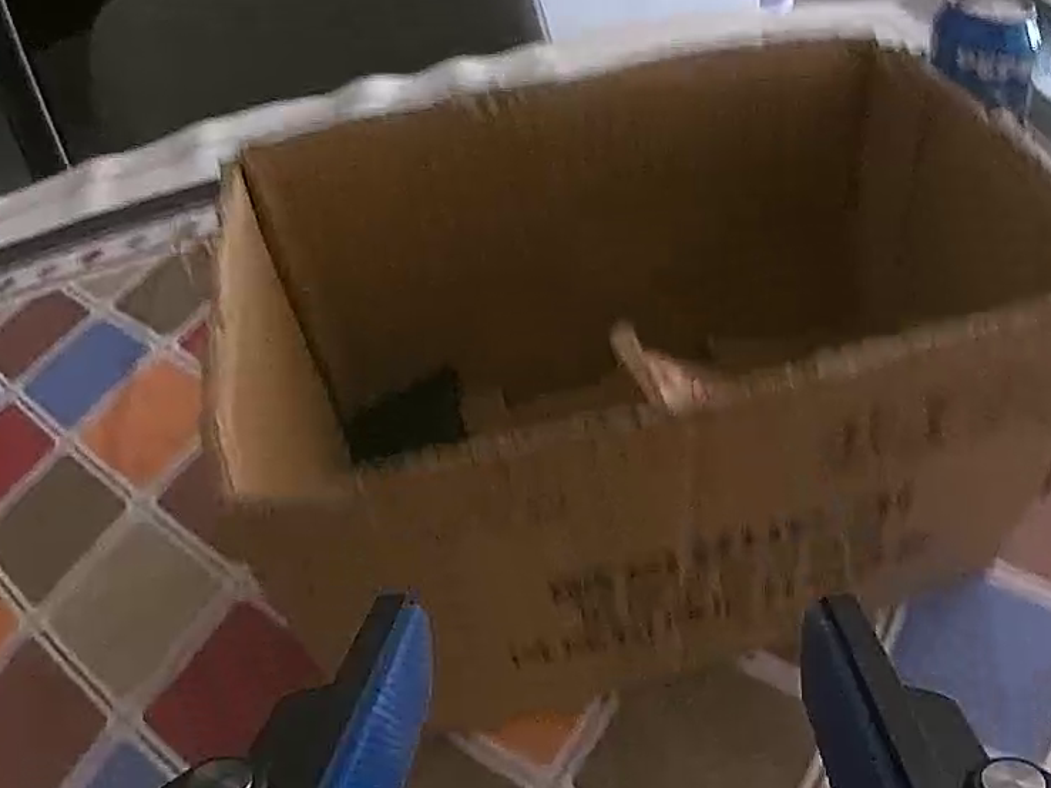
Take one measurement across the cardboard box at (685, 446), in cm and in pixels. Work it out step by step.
Real size: about 19.5 cm
Edges: (604, 74), (731, 653)
Apparent size = sqrt((731 - 604)^2 + (653 - 74)^2) = 593 px
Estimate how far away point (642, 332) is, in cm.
36.6
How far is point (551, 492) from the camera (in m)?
0.187
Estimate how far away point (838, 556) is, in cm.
24.9
